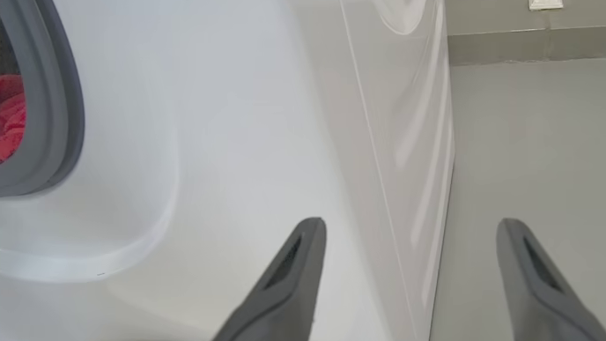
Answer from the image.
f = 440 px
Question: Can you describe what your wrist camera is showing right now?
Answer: A large, glossy white appliance fills the left and middle of the view, with part of a round, grey-rimmed opening at the left edge. Something red or pink and soft-looking shows inside the opening. To the right is a plain grey floor meeting a wall, and two grey gripper fingers reach in from the bottom.

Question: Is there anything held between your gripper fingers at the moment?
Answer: No, they're open and empty.

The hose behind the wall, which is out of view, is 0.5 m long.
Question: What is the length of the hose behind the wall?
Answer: 0.5 m

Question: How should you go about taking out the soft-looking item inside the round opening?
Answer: Pinch it gently and draw it out slowly so it doesn't snag on the rim.

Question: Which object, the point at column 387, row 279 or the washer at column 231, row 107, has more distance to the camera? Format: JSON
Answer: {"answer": "point at column 387, row 279"}

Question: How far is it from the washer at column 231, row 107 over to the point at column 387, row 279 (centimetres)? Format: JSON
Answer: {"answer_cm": 16.4}

